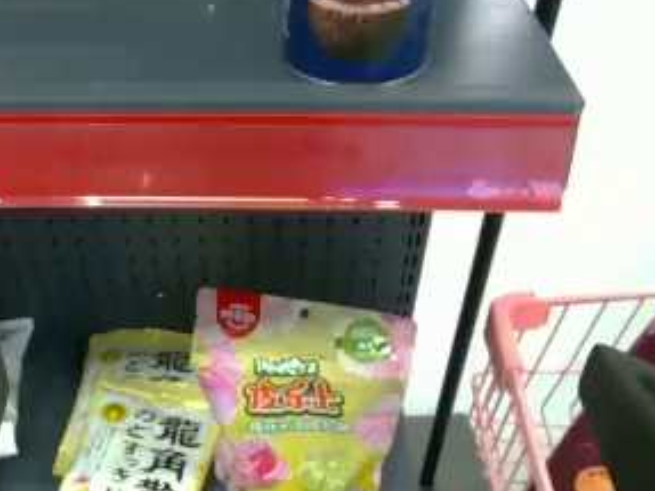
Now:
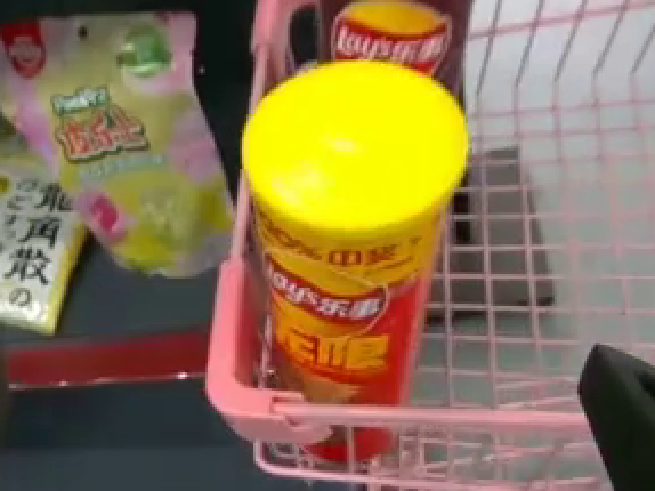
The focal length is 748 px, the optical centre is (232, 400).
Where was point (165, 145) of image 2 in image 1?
[358, 417]
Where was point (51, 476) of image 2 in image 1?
out of view
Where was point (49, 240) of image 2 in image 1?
[175, 474]
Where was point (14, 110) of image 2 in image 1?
[209, 361]
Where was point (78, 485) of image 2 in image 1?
out of view
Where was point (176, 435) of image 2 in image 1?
out of view
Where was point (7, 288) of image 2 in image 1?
out of view
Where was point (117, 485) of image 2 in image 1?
out of view
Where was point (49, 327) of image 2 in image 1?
out of view
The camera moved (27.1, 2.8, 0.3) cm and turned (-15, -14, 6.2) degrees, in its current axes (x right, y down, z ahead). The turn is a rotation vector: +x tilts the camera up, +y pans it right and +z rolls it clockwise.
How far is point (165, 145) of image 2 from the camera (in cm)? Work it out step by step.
In image 1: (358, 417)
Lens distortion: small
Without the rotation = (358, 417) rotated by (15, 14, -6.2) degrees = (557, 184)
Shift in x = 557 − 165 = 392 px
Pixels from centre = 557 − 232 = 325 px
Depth = (focal length × move right − pixels from centre × move ahead) / shift = (748 × 27.1 − 325 × 0.3) / 392 = (20270.8 − 97.5) / 392 = 20173.3 / 392 = 51.5 cm
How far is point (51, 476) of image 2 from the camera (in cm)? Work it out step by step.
In image 1: out of view, so can't triangulate
Estimated depth ≈ 104.7 cm
